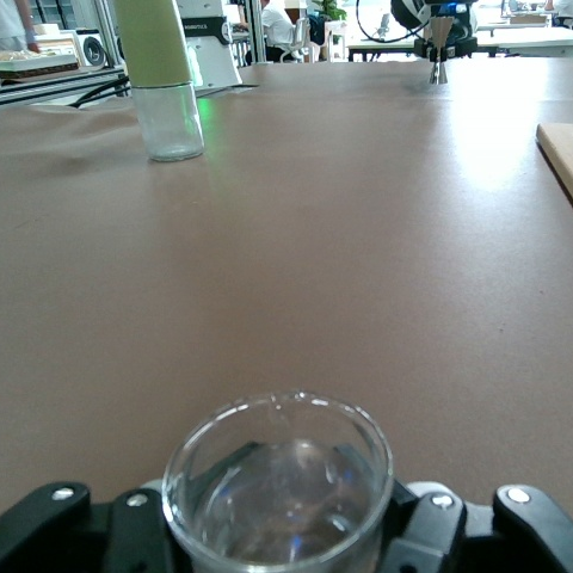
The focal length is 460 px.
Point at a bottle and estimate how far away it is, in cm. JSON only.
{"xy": [151, 30], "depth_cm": 49.1}
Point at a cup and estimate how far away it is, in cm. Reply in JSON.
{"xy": [278, 484], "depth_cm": 13.5}
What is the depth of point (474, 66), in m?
1.347
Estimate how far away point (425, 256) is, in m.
0.316
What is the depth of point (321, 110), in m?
0.805
